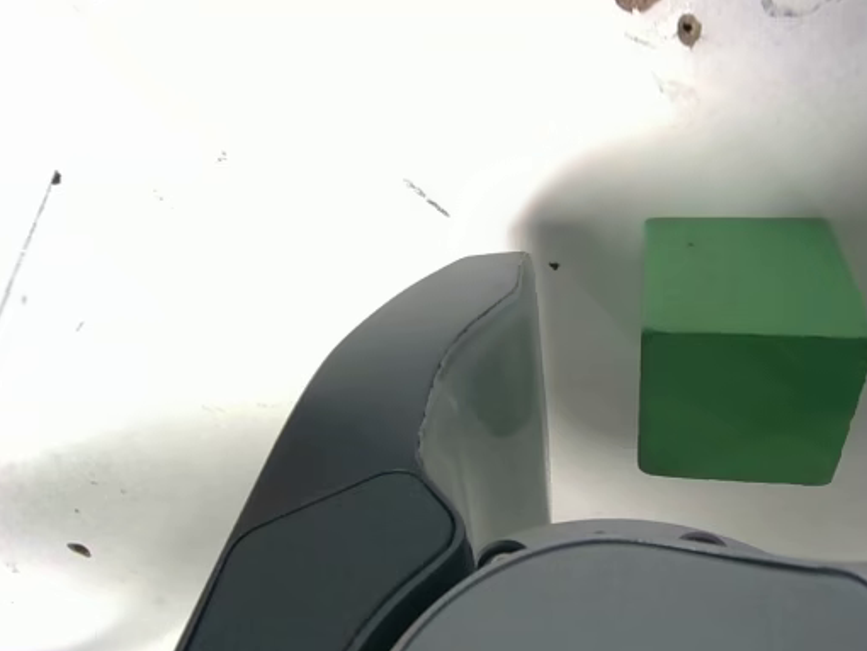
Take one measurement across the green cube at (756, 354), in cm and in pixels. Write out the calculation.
Real size: about 5.5 cm
Opposite edges: (753, 482), (761, 218)
Size in the image = sqrt((761 - 753)^2 + (482 - 218)^2) = 264 px
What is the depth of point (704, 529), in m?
0.214
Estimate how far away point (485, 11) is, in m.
0.125
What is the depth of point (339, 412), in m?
0.085
